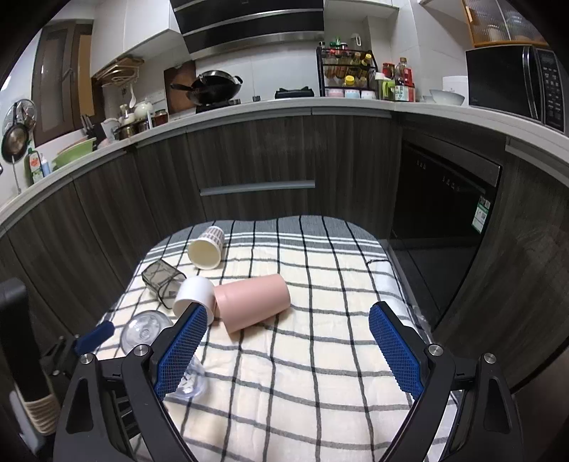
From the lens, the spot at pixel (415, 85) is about 71.1 cm away.
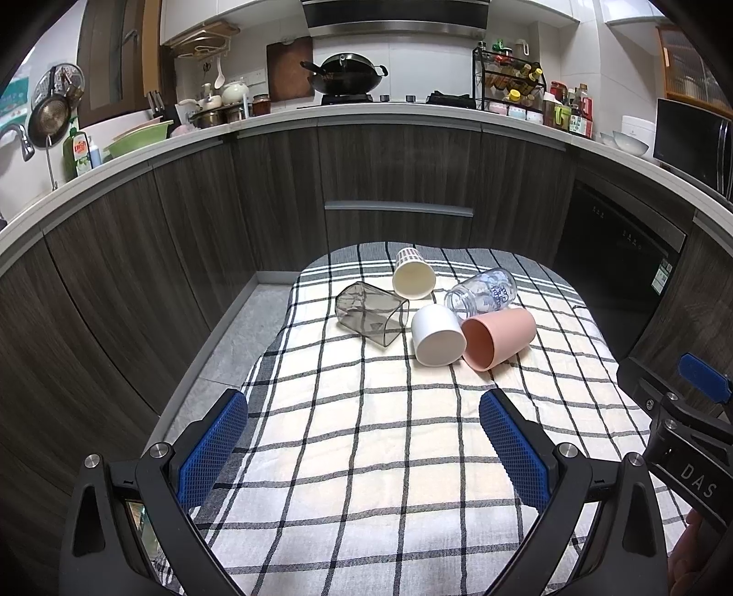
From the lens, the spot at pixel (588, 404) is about 29.4 cm away.
